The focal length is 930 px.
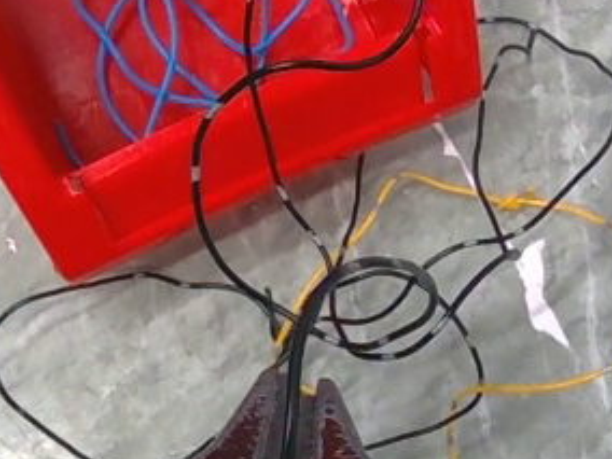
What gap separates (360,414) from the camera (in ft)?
0.851

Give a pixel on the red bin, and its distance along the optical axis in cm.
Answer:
[177, 195], 23.2 cm

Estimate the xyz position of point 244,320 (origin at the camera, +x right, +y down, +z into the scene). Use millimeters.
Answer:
(-17, 26, 262)

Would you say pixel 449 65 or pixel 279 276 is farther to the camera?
pixel 279 276

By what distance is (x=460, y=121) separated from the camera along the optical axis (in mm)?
280

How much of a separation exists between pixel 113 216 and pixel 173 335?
48 mm

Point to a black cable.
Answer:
(380, 302)

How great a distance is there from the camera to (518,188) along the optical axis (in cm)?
27.7

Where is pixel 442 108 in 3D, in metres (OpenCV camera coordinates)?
(0.037, -0.032, 0.249)

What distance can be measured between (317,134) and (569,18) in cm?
10.4

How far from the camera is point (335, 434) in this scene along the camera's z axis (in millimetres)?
112

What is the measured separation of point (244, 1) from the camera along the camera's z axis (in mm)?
278

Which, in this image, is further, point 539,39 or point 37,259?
point 539,39

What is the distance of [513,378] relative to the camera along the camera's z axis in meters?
0.265

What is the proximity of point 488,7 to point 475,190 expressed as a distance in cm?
5.9

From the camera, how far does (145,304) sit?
10.29 inches

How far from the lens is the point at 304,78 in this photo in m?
0.229

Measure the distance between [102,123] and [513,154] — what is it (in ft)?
0.396

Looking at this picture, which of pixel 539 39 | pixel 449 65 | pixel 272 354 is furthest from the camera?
pixel 539 39
